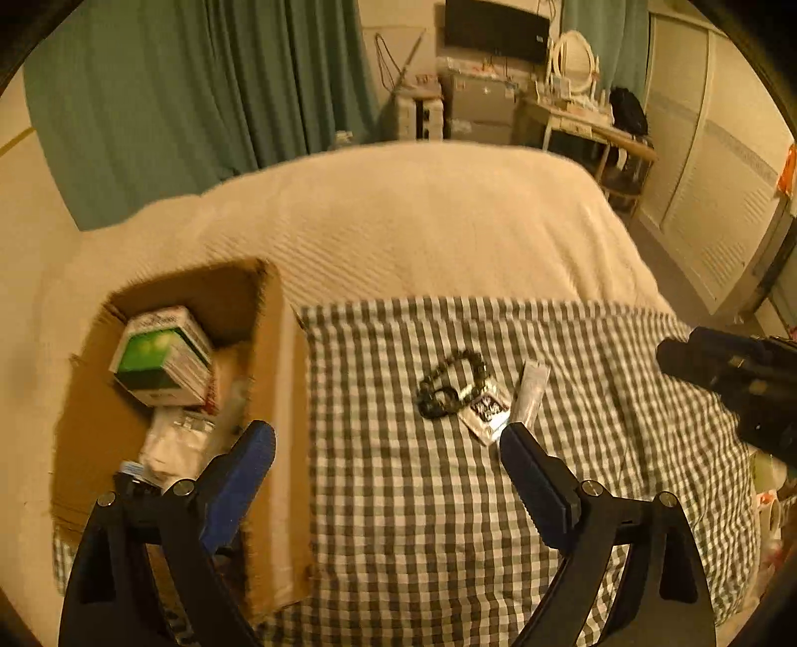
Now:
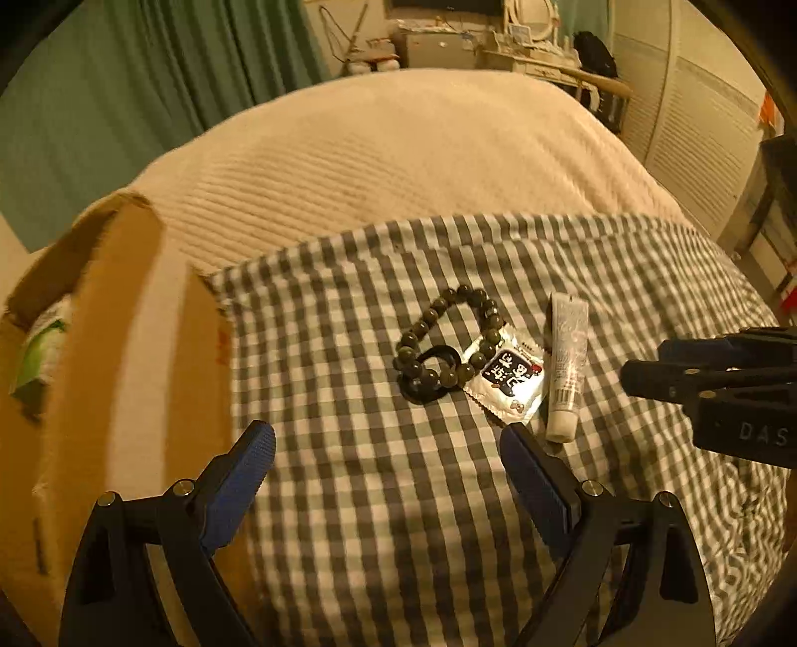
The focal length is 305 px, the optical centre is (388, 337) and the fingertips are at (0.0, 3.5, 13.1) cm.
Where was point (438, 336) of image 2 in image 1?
[446, 379]
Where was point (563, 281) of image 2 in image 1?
[536, 352]
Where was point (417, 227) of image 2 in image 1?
[443, 303]
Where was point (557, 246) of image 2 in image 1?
[538, 326]
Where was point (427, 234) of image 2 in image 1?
[449, 309]
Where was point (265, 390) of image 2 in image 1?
[328, 398]
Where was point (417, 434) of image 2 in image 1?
[426, 437]
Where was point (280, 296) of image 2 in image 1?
[344, 336]
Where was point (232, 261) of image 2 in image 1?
[308, 302]
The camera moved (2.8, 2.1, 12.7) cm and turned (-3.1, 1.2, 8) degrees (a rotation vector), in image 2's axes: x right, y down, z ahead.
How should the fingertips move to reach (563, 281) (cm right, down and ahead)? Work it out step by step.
Same point in image 1: (536, 352)
Lens distortion: too large to triangulate
Depth ~ 22.5 cm
Right of the camera ~ 14.9 cm
Down from the camera ~ -4.7 cm
From the fingertips = (right, down, depth) - fingertips = (14.9, -4.7, 22.5) - (0.0, 3.5, 13.1) = (14.9, -8.2, 9.4) cm
Is that point where the fingertips would close? no
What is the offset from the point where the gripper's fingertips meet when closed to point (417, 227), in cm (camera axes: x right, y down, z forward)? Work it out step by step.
Same point in image 1: (443, 303)
Lens distortion: too large to triangulate
Depth ~ 24.9 cm
Right of the camera ~ 2.5 cm
Down from the camera ~ -9.4 cm
From the fingertips = (right, down, depth) - fingertips = (2.5, -9.4, 24.9) - (0.0, 3.5, 13.1) = (2.5, -12.9, 11.8) cm
Is that point where the fingertips would close? no
